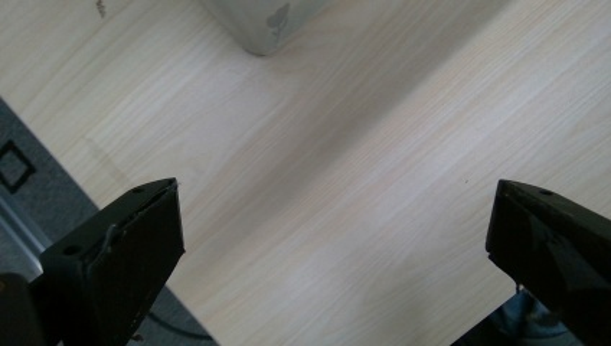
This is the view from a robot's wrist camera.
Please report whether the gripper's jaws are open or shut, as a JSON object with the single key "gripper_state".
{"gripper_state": "open"}
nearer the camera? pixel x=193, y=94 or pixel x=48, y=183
pixel x=193, y=94
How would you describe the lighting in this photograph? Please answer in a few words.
Dim, with soft shadows
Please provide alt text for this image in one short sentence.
A wrist-camera view shows two black gripper fingers over a pale wood-grain surface, with a light grey object partly visible at the top.
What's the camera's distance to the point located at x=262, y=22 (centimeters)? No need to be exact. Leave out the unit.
19
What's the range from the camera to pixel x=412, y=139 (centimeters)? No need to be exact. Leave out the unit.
24
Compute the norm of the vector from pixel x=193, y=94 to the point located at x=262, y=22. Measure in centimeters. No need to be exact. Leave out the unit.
9
